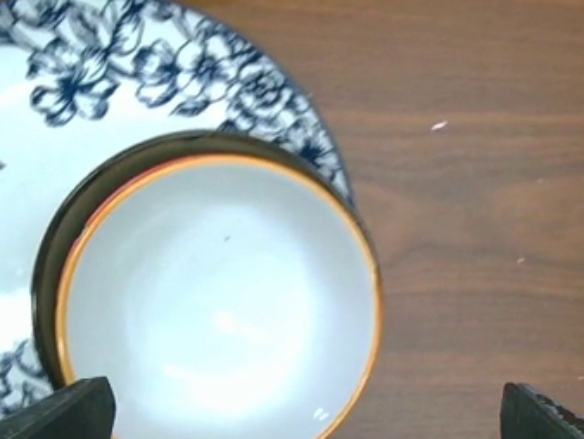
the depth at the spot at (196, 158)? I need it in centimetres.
23.8 cm.

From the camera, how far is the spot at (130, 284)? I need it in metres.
0.239 m.

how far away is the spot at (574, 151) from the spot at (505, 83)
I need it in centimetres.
5.6 cm.

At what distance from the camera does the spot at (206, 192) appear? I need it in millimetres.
246 mm.

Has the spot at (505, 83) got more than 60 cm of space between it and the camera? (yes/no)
No.

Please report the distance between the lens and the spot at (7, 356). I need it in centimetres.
30.0 cm.

